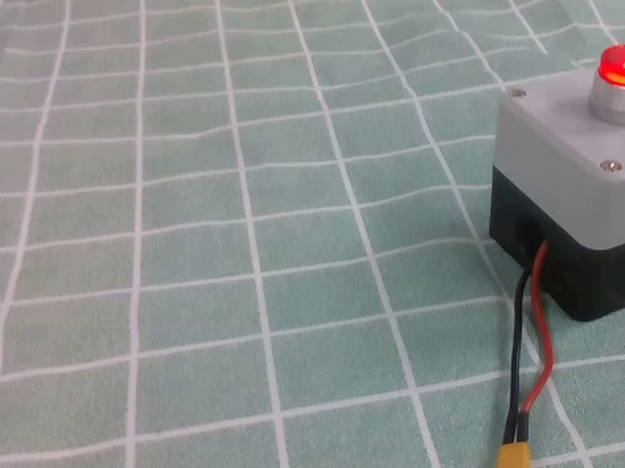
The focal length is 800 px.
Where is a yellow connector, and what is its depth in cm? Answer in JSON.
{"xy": [515, 455], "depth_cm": 25.3}
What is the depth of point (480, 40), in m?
0.493
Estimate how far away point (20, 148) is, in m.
0.404
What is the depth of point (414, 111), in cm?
42.9
